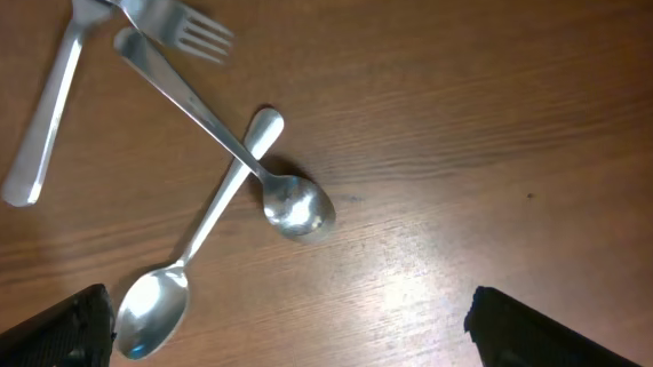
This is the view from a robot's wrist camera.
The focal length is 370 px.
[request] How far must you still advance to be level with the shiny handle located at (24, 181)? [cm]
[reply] Close to 13.4 cm.
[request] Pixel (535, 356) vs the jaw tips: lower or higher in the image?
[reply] In the image, pixel (535, 356) appears lower than the jaw tips.
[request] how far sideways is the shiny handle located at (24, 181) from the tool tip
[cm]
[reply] 16.7 cm to the left or so.
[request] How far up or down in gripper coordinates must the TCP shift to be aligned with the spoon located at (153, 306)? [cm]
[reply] In the gripper's frame, the vertical correction needed to align with the spoon located at (153, 306) is 12.4 cm down.
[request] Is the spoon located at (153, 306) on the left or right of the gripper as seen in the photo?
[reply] Left!
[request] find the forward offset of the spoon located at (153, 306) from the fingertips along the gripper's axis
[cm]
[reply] 12.3 cm more.
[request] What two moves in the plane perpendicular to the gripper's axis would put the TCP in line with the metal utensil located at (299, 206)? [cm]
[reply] It's 0.6 cm to the right and 6.0 cm down in the gripper's frame.
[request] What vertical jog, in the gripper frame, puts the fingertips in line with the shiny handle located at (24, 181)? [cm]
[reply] For the arm to point straight at the shiny handle located at (24, 181), its up/down shift in the gripper's frame is 3.2 cm down.
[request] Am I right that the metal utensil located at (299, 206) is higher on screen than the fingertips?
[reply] Yes.
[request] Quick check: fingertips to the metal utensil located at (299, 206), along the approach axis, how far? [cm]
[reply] Around 15.3 cm forward.
